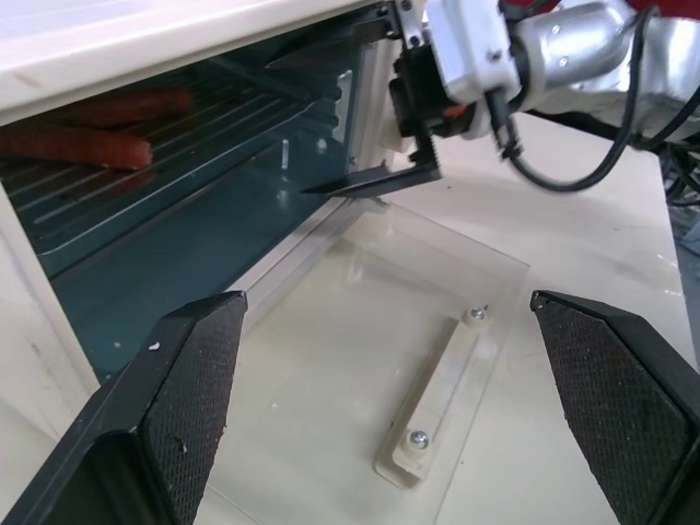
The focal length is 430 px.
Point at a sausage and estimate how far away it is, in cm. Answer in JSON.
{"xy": [125, 148], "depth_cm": 25.6}
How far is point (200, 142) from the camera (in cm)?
31.6
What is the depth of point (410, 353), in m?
0.28
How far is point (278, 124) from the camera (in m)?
0.34
